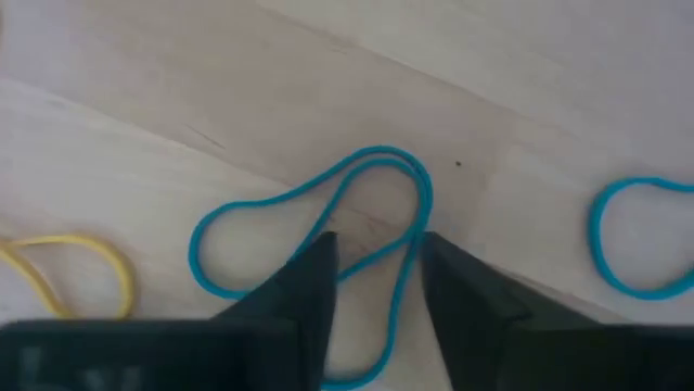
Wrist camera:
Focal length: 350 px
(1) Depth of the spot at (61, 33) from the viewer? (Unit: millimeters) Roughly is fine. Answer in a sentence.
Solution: That's 81 millimeters.
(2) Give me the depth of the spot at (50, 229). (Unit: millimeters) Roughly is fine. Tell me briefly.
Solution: About 82 millimeters.
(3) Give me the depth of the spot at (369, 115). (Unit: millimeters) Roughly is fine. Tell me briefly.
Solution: Depth: 86 millimeters.
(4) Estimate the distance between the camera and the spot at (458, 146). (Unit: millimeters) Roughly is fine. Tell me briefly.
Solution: Close to 87 millimeters.
